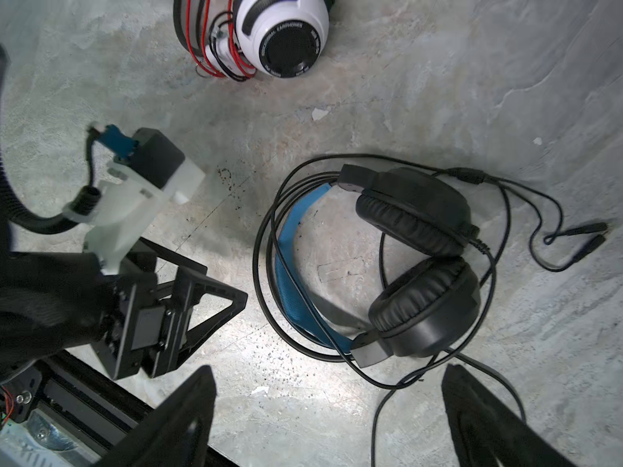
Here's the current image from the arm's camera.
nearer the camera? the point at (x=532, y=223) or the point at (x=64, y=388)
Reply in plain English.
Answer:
The closer one is the point at (x=532, y=223).
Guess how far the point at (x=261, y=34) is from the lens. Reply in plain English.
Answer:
The camera is 256 mm from the point at (x=261, y=34).
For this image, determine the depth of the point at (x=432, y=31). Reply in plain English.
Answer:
About 301 mm.
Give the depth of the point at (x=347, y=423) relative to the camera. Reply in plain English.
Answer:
About 295 mm.
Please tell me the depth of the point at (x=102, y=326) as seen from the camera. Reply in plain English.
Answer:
Roughly 178 mm from the viewpoint.
